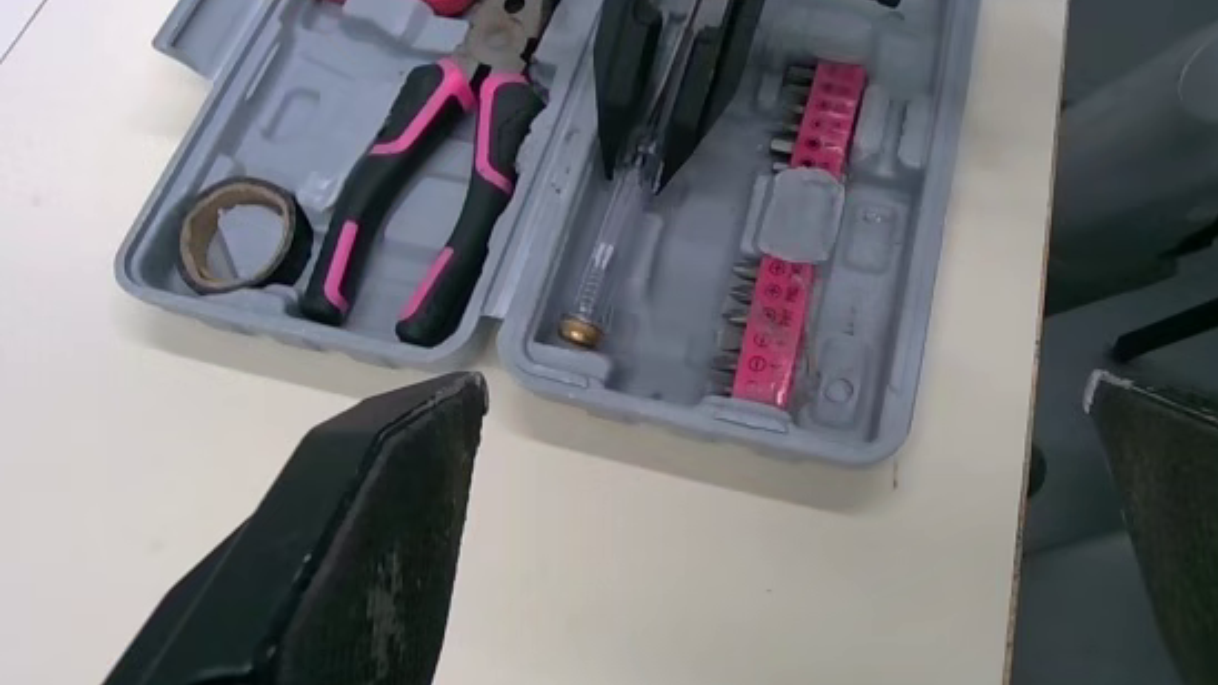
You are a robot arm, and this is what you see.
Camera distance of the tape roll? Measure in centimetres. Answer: About 28.4 centimetres.
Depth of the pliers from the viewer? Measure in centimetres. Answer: About 30.3 centimetres.
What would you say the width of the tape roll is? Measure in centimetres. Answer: About 4.0 centimetres.
